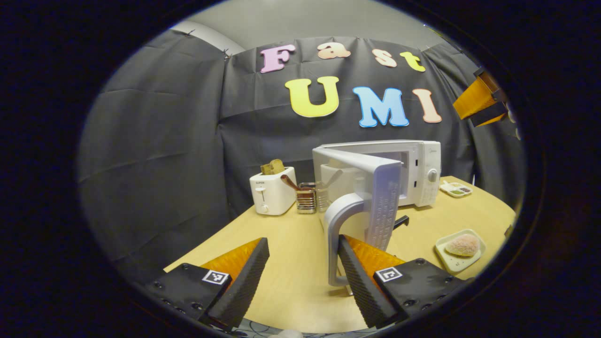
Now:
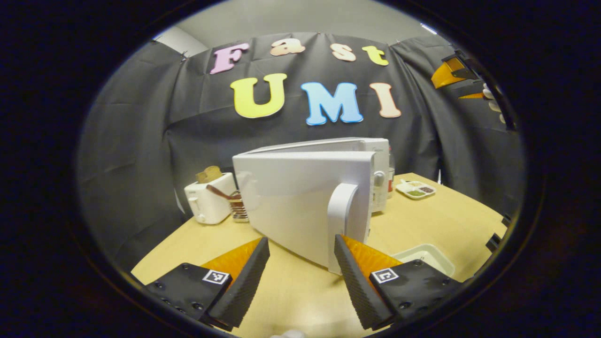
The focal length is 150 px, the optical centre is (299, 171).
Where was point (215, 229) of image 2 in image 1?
[276, 220]
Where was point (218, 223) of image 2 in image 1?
[281, 214]
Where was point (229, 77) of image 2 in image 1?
[281, 76]
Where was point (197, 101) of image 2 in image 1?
[251, 97]
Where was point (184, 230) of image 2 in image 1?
[242, 220]
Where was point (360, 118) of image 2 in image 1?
[406, 122]
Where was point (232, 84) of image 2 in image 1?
[286, 84]
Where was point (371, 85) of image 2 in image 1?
[413, 91]
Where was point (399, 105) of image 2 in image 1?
[440, 111]
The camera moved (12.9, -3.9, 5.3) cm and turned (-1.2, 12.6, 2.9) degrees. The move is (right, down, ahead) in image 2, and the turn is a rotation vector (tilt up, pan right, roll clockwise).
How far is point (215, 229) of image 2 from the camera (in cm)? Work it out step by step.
In image 1: (276, 220)
Lens distortion: too large to triangulate
Estimated depth ≈ 44.8 cm
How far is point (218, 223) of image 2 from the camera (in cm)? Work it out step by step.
In image 1: (281, 214)
Lens distortion: too large to triangulate
Estimated depth ≈ 48.8 cm
